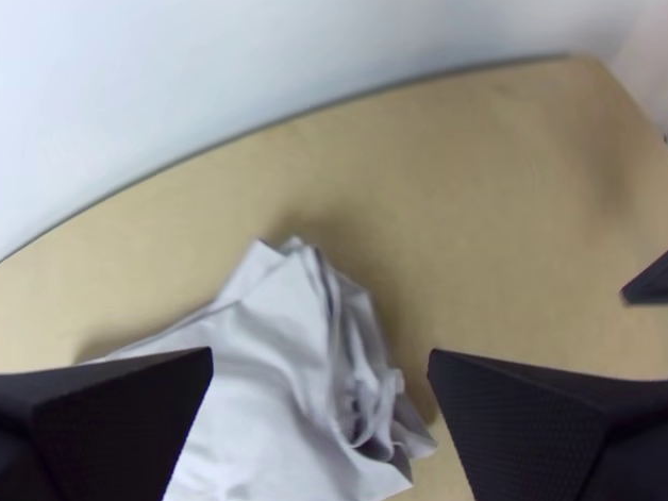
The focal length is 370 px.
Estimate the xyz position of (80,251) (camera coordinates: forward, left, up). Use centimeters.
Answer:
(34.8, 28.9, 0.1)

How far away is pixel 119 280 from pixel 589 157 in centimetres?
59.6

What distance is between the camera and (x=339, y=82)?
42.2cm

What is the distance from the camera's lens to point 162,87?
307mm

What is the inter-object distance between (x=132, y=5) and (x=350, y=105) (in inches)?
10.70

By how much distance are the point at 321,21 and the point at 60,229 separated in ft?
1.262

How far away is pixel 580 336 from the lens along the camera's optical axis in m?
0.317

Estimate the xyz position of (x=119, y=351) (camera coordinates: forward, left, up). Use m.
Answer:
(0.309, 0.211, -0.099)

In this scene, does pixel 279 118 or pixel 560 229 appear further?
pixel 279 118

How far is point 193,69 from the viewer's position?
309 mm

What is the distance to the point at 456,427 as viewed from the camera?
0.291 ft

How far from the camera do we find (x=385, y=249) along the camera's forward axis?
350 mm

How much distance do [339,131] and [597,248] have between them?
0.334m

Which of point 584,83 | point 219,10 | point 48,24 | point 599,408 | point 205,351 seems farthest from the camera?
point 584,83

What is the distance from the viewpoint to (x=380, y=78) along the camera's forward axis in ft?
1.457

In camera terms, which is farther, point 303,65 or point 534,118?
point 534,118

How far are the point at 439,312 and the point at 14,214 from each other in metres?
0.489

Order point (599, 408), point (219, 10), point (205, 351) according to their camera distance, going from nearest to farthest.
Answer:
point (599, 408), point (205, 351), point (219, 10)

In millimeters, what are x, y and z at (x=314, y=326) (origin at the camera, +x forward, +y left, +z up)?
(287, 15, -60)

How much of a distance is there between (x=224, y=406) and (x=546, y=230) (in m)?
0.369

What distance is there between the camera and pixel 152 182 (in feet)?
1.239

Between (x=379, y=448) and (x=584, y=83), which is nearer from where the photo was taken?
(x=379, y=448)

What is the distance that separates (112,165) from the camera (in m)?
0.355
